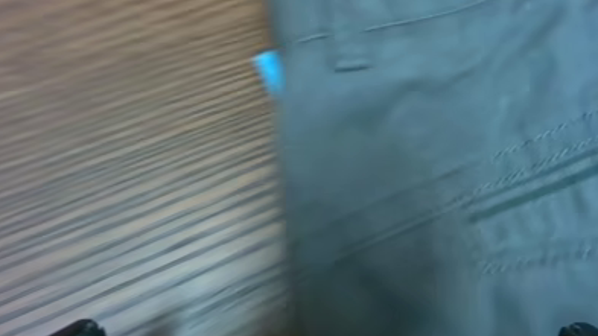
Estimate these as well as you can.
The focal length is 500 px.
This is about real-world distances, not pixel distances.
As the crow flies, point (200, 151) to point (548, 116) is 4.6 in.
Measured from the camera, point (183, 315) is 5.7 in away.
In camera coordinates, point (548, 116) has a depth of 6.4 in.
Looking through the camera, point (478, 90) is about 6.5 in away.
